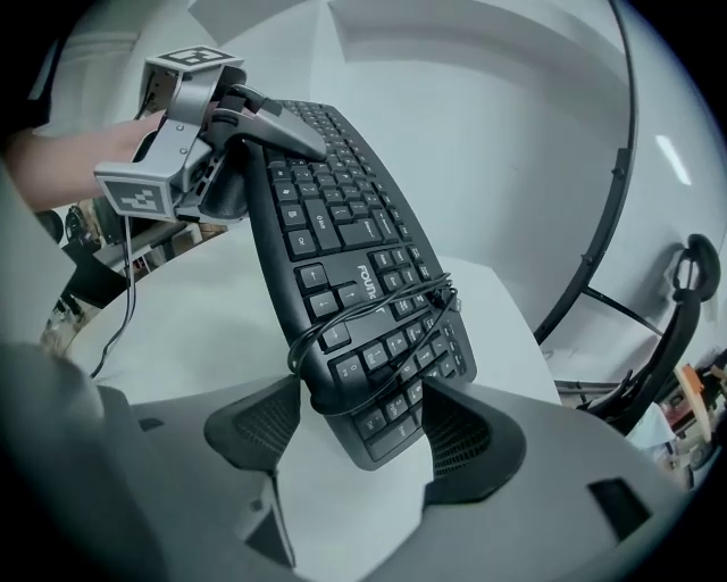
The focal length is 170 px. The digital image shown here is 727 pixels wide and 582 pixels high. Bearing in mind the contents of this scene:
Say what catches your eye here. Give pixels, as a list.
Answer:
- black cable [358, 308]

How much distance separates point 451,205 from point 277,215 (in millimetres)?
560

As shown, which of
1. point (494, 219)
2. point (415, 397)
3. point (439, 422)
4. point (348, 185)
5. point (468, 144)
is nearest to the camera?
point (439, 422)

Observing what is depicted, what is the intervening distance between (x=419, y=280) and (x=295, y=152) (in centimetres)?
14.9

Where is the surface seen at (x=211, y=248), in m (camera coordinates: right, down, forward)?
(-0.420, -0.117, 0.383)

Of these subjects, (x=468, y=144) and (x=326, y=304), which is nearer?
(x=326, y=304)

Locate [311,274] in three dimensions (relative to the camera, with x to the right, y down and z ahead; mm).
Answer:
(-29, -9, 97)

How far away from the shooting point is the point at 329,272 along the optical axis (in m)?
0.103

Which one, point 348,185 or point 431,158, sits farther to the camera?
point 431,158

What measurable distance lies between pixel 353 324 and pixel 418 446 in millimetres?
123

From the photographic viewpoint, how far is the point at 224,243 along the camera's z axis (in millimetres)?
410

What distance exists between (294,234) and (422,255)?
104mm

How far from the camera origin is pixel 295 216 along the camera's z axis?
10.2 centimetres

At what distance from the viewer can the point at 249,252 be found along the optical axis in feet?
1.215

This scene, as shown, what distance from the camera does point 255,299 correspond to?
0.795 ft

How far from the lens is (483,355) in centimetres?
19.5

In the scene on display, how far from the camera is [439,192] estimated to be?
1.552ft

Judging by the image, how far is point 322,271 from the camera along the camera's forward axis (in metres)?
0.101
